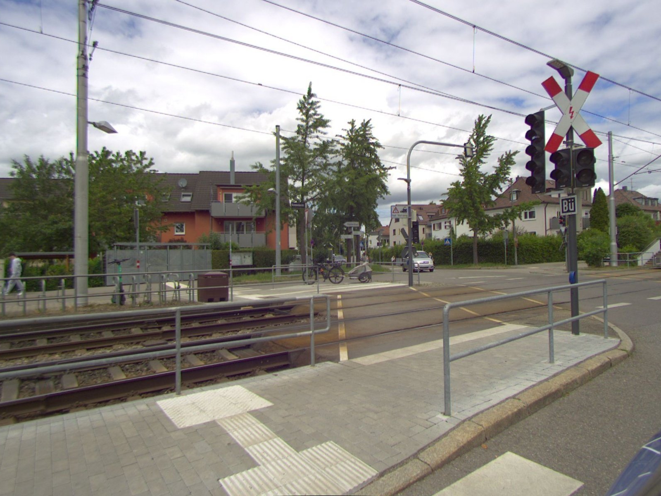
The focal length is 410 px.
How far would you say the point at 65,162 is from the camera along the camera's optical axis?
2572cm

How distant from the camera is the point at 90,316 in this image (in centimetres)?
943

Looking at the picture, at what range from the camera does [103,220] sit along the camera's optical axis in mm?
24701

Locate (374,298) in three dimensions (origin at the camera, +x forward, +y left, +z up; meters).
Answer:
(12.62, -1.36, -1.49)

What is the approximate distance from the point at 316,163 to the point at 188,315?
667 inches

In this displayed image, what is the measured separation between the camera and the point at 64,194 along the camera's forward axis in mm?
25984

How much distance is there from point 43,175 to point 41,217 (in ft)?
13.9

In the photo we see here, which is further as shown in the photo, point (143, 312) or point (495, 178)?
point (495, 178)

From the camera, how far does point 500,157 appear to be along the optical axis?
3634cm

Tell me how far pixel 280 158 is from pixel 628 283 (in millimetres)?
19255

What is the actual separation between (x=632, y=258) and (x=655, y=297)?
17.2 m

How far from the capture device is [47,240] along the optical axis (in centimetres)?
2318

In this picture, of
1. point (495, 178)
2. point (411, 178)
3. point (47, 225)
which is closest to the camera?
point (411, 178)

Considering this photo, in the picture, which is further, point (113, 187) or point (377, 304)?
point (113, 187)

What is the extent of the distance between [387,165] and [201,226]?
17738mm

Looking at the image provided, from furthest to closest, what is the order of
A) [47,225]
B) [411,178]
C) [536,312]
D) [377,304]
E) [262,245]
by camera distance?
[262,245], [47,225], [411,178], [377,304], [536,312]

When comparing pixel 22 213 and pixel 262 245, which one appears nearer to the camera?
pixel 22 213

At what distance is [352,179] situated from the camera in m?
27.9

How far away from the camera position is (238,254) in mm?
27743

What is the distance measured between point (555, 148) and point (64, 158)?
29216mm

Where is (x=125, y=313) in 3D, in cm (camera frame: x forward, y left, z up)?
(984, 493, -152)

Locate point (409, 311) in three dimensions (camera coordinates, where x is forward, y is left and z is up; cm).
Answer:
(966, -185, -144)

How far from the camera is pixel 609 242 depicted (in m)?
26.0
